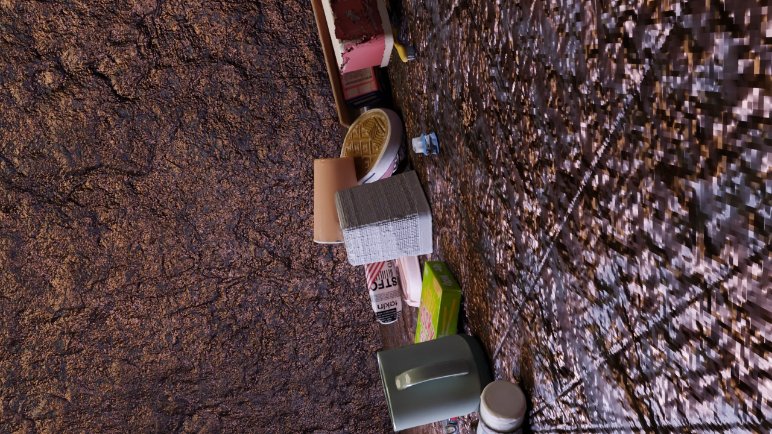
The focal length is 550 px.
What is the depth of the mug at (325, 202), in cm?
82.4
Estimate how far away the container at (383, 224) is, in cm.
74.4
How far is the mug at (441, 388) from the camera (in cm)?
56.9
